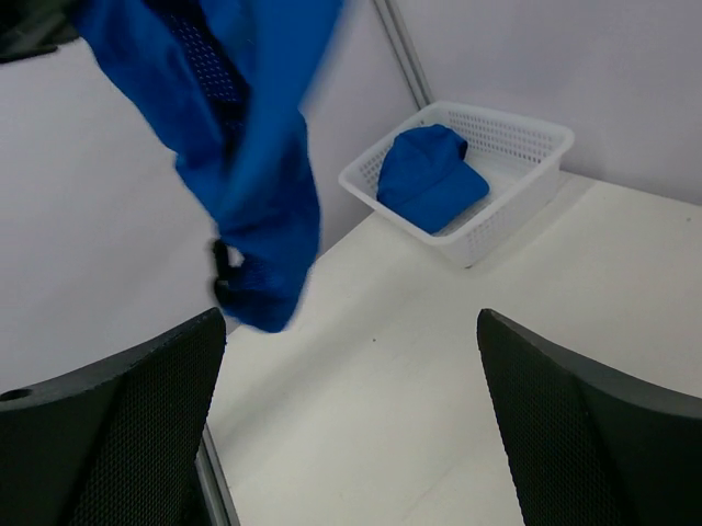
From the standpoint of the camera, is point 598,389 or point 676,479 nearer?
point 676,479

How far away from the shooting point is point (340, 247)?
0.840 metres

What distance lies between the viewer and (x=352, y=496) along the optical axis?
0.496m

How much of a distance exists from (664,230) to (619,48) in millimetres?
228

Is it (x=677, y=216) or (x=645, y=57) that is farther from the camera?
(x=677, y=216)

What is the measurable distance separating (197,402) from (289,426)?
1.715ft

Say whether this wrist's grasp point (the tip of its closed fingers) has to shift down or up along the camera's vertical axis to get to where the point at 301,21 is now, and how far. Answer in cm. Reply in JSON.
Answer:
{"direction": "up", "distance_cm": 9.4}

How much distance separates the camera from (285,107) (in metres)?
0.146

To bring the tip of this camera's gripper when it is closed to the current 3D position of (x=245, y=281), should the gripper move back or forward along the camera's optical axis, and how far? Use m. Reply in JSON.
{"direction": "forward", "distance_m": 0.082}

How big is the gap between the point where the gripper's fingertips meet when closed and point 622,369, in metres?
0.425

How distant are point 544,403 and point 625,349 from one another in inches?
17.64

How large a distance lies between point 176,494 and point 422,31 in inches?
31.69

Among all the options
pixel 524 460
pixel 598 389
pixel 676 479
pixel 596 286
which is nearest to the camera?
pixel 676 479

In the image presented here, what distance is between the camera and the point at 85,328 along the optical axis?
72.8 cm

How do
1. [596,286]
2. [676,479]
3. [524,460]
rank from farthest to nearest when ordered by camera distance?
[596,286] → [524,460] → [676,479]

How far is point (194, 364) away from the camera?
12.0cm

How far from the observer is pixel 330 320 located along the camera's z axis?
28.09 inches

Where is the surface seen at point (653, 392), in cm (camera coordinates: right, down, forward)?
(5.5, 2.4, 7.8)

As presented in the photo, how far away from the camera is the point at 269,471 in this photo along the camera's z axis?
1.878 ft

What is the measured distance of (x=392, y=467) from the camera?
498 millimetres

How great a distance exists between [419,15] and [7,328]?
2.767 ft

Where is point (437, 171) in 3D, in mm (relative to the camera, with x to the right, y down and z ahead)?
(142, -165, 750)

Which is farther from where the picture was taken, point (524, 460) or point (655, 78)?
point (655, 78)

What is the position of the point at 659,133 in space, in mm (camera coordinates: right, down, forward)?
(373, -163, 521)

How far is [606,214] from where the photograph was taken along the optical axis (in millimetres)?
595

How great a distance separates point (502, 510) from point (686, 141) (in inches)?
18.43

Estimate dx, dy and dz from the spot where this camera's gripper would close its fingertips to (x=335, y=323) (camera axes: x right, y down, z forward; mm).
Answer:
(-33, 78, 554)
